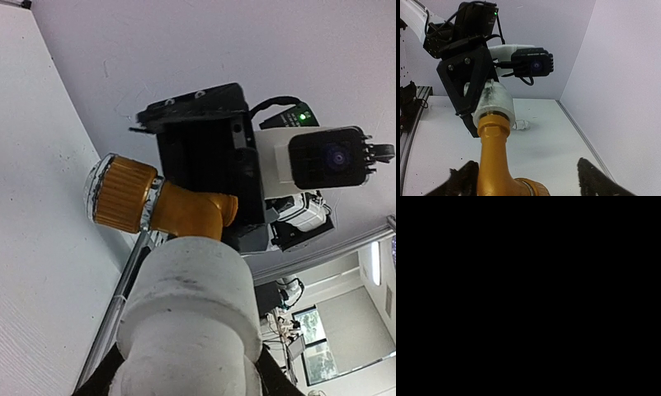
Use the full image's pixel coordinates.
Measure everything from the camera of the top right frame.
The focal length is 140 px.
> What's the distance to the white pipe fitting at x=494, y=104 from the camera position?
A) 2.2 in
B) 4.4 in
B) 4.4 in
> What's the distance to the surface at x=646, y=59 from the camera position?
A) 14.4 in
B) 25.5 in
A) 14.4 in
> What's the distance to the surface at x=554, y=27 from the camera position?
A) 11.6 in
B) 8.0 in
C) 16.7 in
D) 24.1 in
D) 24.1 in
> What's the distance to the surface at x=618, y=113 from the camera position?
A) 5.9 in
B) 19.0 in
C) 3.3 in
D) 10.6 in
B) 19.0 in
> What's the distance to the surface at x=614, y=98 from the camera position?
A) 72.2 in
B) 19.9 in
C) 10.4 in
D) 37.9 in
B) 19.9 in
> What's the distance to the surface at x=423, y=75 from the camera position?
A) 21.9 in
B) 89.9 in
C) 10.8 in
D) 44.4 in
A) 21.9 in
